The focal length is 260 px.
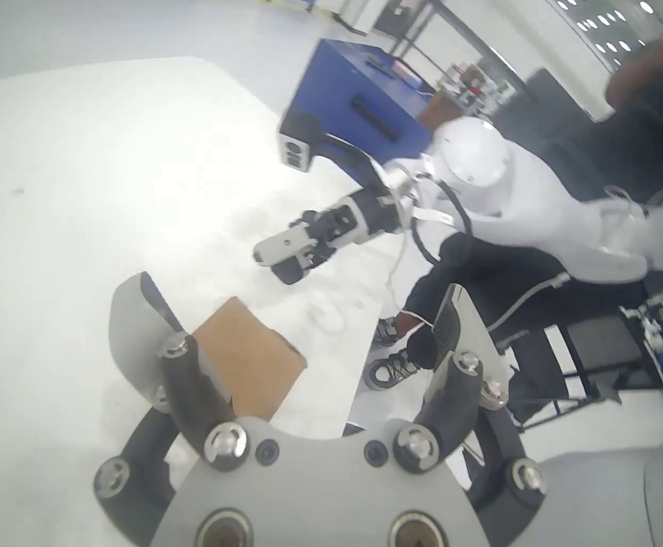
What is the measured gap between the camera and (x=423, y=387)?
1.348 metres

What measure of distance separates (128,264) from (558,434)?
2855mm

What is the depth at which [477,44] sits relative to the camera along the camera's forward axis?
1.282m

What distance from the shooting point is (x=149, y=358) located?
7.2 cm

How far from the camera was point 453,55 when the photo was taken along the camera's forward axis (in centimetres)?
499.6

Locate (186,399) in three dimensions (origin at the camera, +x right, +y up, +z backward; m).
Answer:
(-0.037, -0.032, -0.061)

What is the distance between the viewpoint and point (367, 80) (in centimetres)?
55.4

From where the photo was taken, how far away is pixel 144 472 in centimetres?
6.0

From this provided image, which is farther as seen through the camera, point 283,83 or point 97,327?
point 283,83

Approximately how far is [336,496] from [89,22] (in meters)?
2.654

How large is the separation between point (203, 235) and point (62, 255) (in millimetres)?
134

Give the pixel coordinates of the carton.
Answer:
(246, 356)

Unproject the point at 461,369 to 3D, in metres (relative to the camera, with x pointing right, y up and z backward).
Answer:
(0.042, -0.031, -0.082)

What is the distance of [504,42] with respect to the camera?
485.2cm

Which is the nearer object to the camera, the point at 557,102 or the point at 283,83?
the point at 283,83

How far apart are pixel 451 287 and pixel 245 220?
307mm

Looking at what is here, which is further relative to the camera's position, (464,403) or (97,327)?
(97,327)

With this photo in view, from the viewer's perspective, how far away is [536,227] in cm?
30.0
